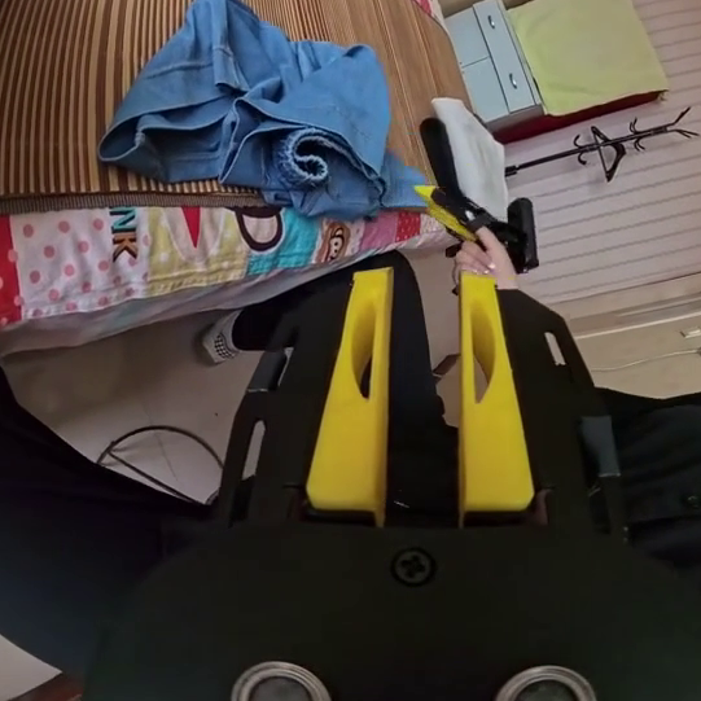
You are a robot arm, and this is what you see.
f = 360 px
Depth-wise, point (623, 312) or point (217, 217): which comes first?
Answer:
Point (217, 217)
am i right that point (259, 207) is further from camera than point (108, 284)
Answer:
Yes
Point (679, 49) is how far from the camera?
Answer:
1.47 metres
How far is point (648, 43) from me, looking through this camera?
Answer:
1.44 metres
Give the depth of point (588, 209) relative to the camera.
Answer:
2.50 metres
